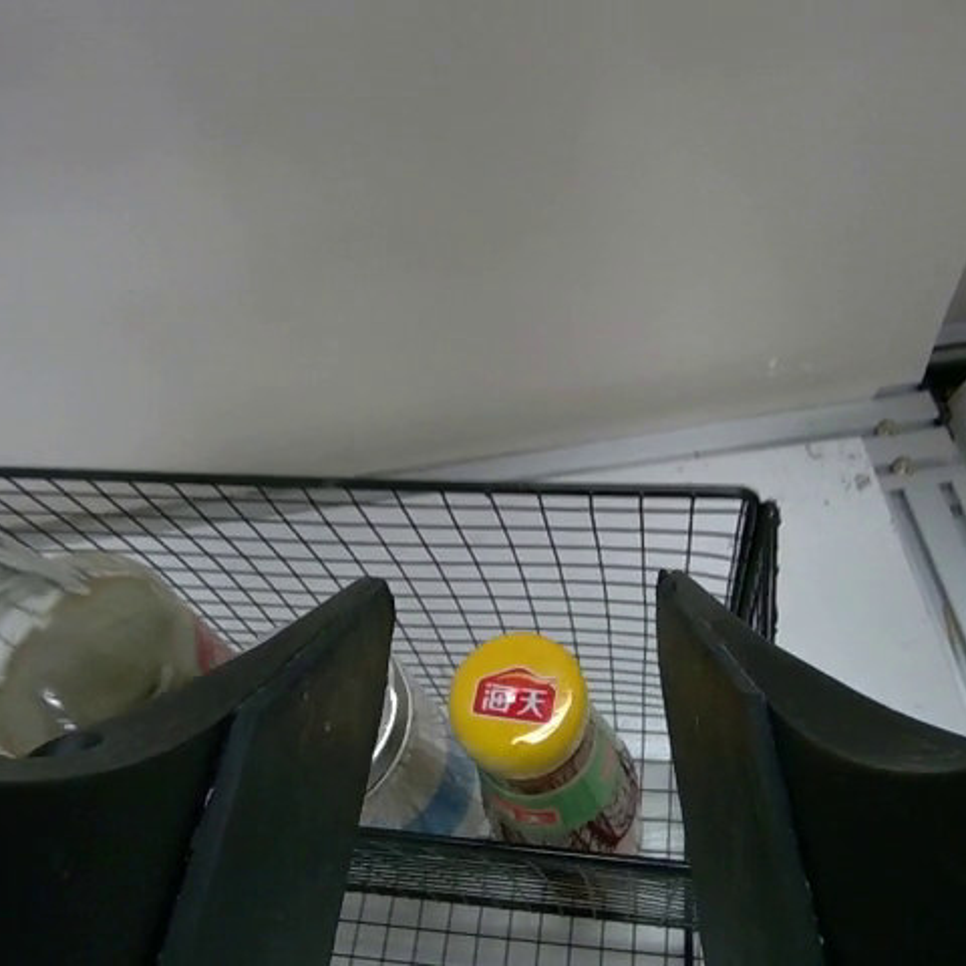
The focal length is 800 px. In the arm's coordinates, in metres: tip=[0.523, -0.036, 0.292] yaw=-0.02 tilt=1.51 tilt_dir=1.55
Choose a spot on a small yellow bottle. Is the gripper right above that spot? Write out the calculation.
Small yellow bottle: at (558, 773)
Where the gripper would land: (552, 690)
Error right in the image ~ -0.001 m
Error up in the image ~ -0.013 m
Image right, in the arm's axes = (cos(yaw), sin(yaw)) = (cos(-0.02), sin(-0.02)) = (1.000, -0.020)
Image up, in the arm's axes = (-sin(yaw), cos(yaw)) = (0.020, 1.000)
Move = error right * image right + error up * image up = -0.001 * (1.000, -0.020) + (-0.013) * (0.020, 1.000) = (-0.001, -0.013) m
Goal = tip + move = (0.523, -0.036) + (-0.001, -0.013) = (0.522, -0.049) m
Distance to move = sqrt((-0.001)**2 + (-0.013)**2) = 0.013 m
Lined up (within 0.02 m)? 0.013 < 0.02, so yes
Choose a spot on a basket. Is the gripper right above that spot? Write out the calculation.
Basket: at (477, 562)
Where the gripper would land: (552, 690)
Error right in the image ~ -0.065 m
Error up in the image ~ 0.170 m
Image right, in the arm's axes = (cos(yaw), sin(yaw)) = (cos(-0.02), sin(-0.02)) = (1.000, -0.020)
Image up, in the arm's axes = (-sin(yaw), cos(yaw)) = (0.020, 1.000)
Move = error right * image right + error up * image up = -0.065 * (1.000, -0.020) + 0.170 * (0.020, 1.000) = (-0.062, 0.171) m
Goal = tip + move = (0.523, -0.036) + (-0.062, 0.171) = (0.461, 0.135) m
Distance to move = sqrt((-0.062)**2 + 0.171**2) = 0.182 m
Lined up (within 0.02 m)? 0.182 >= 0.02, so no
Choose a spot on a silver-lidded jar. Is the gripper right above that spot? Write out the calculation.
Silver-lidded jar: at (423, 785)
Where the gripper would land: (552, 690)
Error right in the image ~ -0.050 m
Error up in the image ~ 0.002 m
Image right, in the arm's axes = (cos(yaw), sin(yaw)) = (cos(-0.02), sin(-0.02)) = (1.000, -0.020)
Image up, in the arm's axes = (-sin(yaw), cos(yaw)) = (0.020, 1.000)
Move = error right * image right + error up * image up = -0.050 * (1.000, -0.020) + 0.002 * (0.020, 1.000) = (-0.050, 0.003) m
Goal = tip + move = (0.523, -0.036) + (-0.050, 0.003) = (0.473, -0.033) m
Distance to move = sqrt((-0.050)**2 + 0.003**2) = 0.050 m
Lined up (within 0.02 m)? 0.050 >= 0.02, so no
